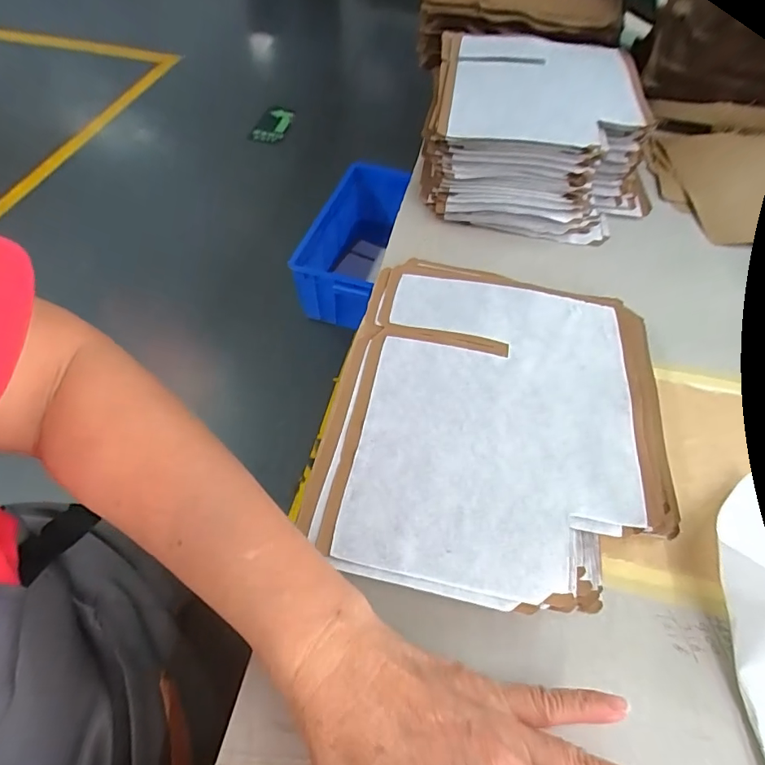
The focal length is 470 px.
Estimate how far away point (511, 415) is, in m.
0.32
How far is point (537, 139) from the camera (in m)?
0.46
